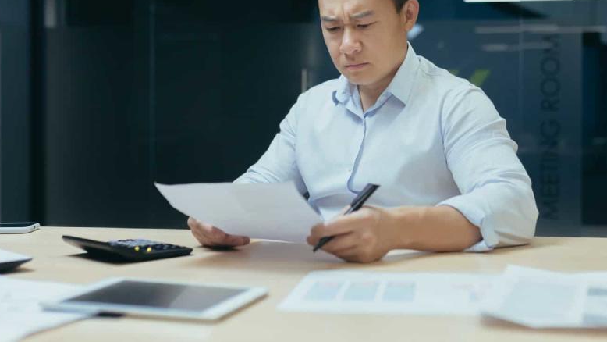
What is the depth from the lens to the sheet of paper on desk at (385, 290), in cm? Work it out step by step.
Edges: (291, 291), (484, 294)
Actual size parallel to the image plane ≈ 26.6 cm
Size in the image = √((484 − 291)² + (294 − 291)²) = 193 px
Focal length ≈ 780 px
Distance from the camera = focal length × actual size / size in the image = 780 × 26.6 / 193 = 107.5 cm
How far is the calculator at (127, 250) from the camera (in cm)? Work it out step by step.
Edges: (64, 241), (192, 249)
Actual size parallel to the image plane ≈ 23.2 cm
Size in the image = √((192 − 64)² + (249 − 241)²) = 128 px
Distance from the camera = focal length × actual size / size in the image = 780 × 23.2 / 128 = 141.4 cm
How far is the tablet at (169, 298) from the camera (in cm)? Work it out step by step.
Edges: (44, 306), (266, 291)
Actual size parallel to the image plane ≈ 29.1 cm
Size in the image = √((266 − 44)² + (306 − 291)²) = 223 px
Distance from the camera = focal length × actual size / size in the image = 780 × 29.1 / 223 = 101.8 cm
